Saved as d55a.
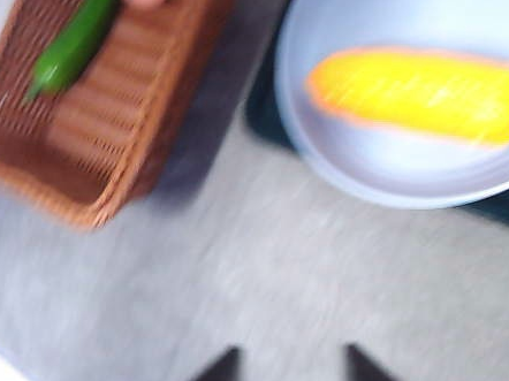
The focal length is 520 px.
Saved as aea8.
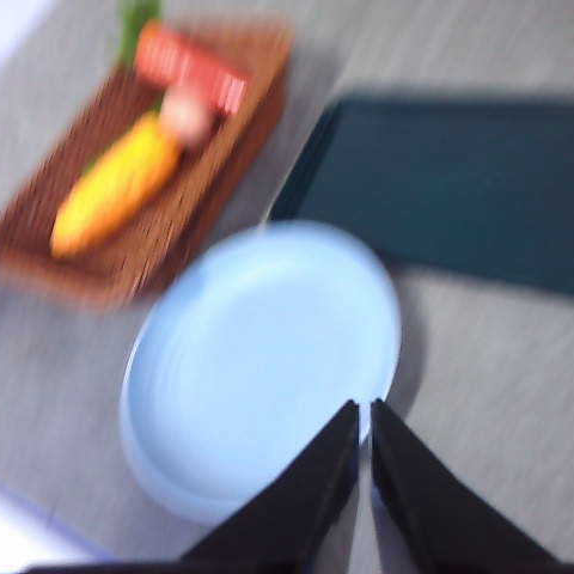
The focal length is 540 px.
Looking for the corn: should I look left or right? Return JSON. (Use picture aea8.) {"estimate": "left"}
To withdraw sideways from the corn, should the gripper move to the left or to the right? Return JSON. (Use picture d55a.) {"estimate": "left"}
